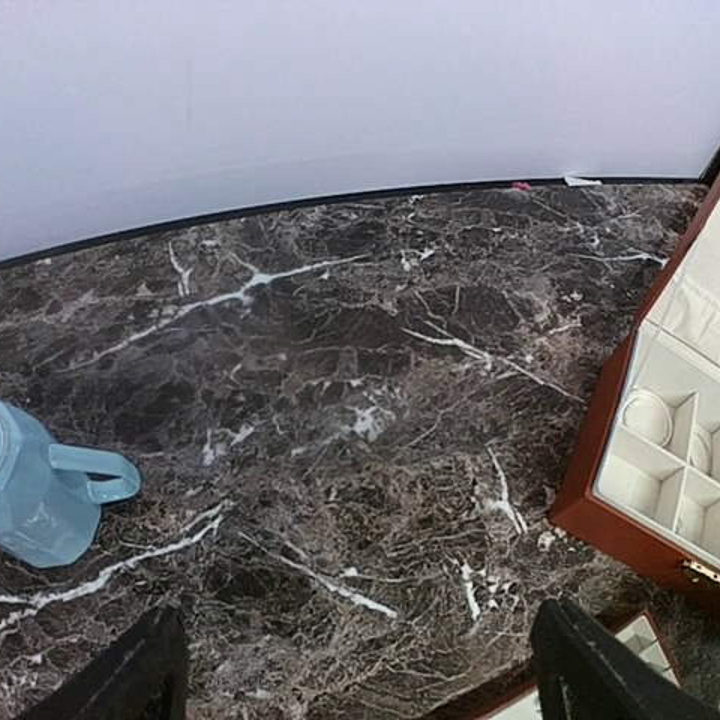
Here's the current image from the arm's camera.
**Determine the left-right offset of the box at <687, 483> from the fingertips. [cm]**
right by 27.5

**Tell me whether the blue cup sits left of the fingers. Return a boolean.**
True

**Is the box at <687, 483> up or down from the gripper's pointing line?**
down

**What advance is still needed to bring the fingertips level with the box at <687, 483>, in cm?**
22.2

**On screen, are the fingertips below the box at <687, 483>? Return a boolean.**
True

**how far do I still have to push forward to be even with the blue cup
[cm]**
11.4

